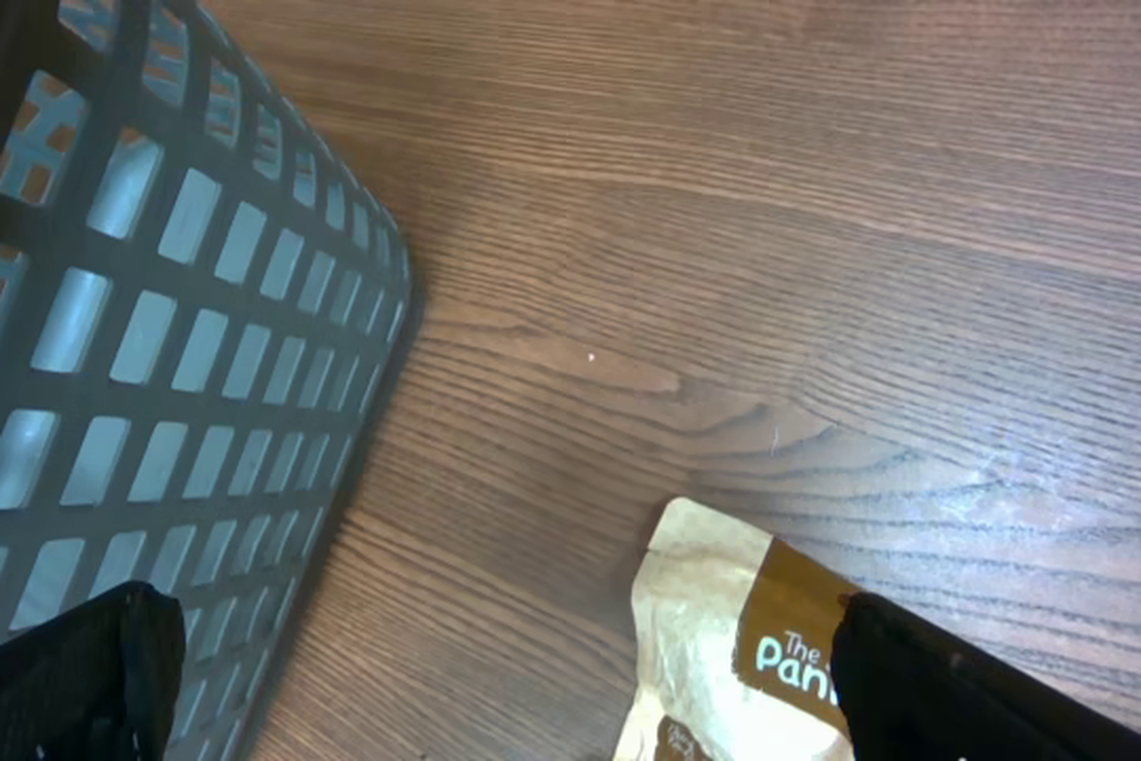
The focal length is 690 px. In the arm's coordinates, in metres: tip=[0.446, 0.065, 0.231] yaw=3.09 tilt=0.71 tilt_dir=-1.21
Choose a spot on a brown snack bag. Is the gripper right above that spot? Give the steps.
Brown snack bag: at (736, 601)
Going straight down, the gripper lands at: (655, 547)
Offset right in the picture: about 0.032 m
Offset up in the picture: about -0.018 m
Picture right, in the arm's axes = (cos(yaw), sin(yaw)) = (cos(3.09), sin(3.09)) = (-0.999, 0.052)
Picture up, in the arm's axes = (-sin(yaw), cos(yaw)) = (-0.052, -0.999)
Move = offset right * picture right + offset up * picture up = 0.032 * (-0.999, 0.052) + (-0.018) * (-0.052, -0.999) = (-0.031, 0.020) m
New position = tip + move = (0.446, 0.065) + (-0.031, 0.020) = (0.415, 0.085) m
Length of the move = sqrt((-0.031)^2 + 0.020^2) = 0.037 m
Lined up (within 0.02 m)? 0.037 >= 0.02, so no
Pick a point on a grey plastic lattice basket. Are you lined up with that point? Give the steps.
Grey plastic lattice basket: at (121, 299)
Going straight down, the gripper lands at: (655, 547)
Offset right in the picture: about -0.117 m
Offset up in the picture: about 0.068 m
Picture right, in the arm's axes = (cos(yaw), sin(yaw)) = (cos(3.09), sin(3.09)) = (-0.999, 0.052)
Picture up, in the arm's axes = (-sin(yaw), cos(yaw)) = (-0.052, -0.999)
Move = offset right * picture right + offset up * picture up = -0.117 * (-0.999, 0.052) + 0.068 * (-0.052, -0.999) = (0.113, -0.074) m
New position = tip + move = (0.446, 0.065) + (0.113, -0.074) = (0.559, -0.009) m
Length of the move = sqrt(0.113^2 + (-0.074)^2) = 0.135 m
Lined up (within 0.02 m)? 0.135 >= 0.02, so no
